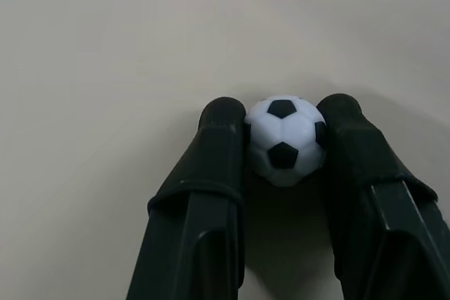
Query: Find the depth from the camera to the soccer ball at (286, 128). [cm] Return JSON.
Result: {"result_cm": 8}
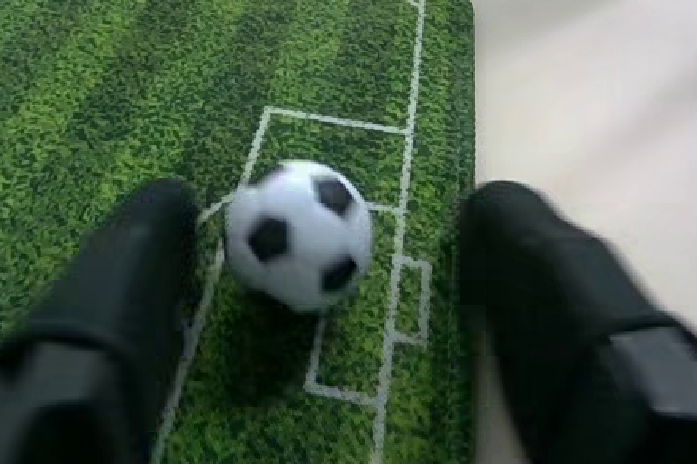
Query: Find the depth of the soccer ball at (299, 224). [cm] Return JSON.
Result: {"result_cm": 9}
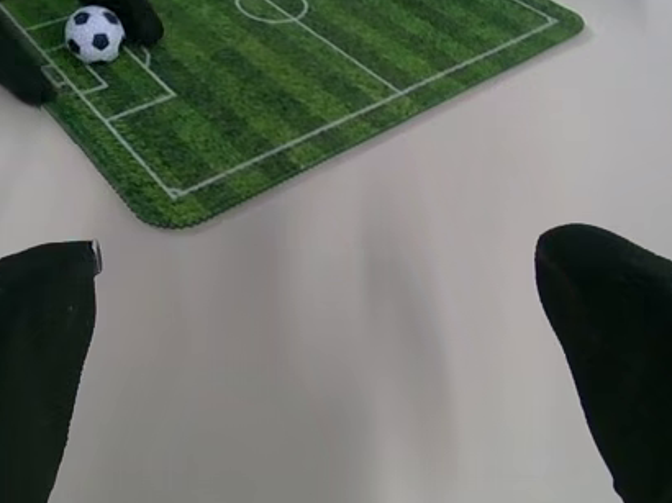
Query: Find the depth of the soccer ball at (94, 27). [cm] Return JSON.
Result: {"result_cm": 25}
